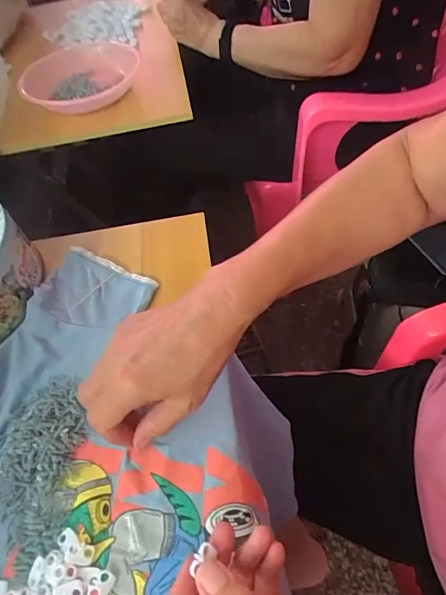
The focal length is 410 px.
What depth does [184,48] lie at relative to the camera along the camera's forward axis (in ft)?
2.48

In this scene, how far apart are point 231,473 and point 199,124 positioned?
69.5 cm

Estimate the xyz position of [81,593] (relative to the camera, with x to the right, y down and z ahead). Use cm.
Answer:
(-9.2, 19.2, 26.9)

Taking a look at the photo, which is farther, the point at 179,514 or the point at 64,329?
the point at 64,329

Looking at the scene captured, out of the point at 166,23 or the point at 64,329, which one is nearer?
the point at 64,329

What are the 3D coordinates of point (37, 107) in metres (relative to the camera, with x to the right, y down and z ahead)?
(-0.284, -0.291, 0.634)

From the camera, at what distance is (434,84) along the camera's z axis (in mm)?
649

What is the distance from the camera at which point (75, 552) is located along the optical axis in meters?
0.28

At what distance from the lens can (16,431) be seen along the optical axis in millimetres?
335

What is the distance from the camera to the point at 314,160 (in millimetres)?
728

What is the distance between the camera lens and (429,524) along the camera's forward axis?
12.62 inches

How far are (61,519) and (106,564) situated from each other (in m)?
0.05

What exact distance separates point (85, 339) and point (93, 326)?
1.5 centimetres

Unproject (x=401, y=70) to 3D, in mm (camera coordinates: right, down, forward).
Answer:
(292, -372, 679)

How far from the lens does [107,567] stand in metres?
0.28

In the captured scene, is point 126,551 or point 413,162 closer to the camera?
point 126,551

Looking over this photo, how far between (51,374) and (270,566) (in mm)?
239

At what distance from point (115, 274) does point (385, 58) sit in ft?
1.84

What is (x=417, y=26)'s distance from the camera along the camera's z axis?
0.64 meters

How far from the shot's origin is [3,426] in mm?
341

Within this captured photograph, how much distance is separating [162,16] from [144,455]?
76.8 centimetres

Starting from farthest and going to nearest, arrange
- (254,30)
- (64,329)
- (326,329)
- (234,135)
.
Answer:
(326,329)
(234,135)
(254,30)
(64,329)

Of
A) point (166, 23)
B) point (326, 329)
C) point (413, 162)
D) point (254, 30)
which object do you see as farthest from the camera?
point (326, 329)
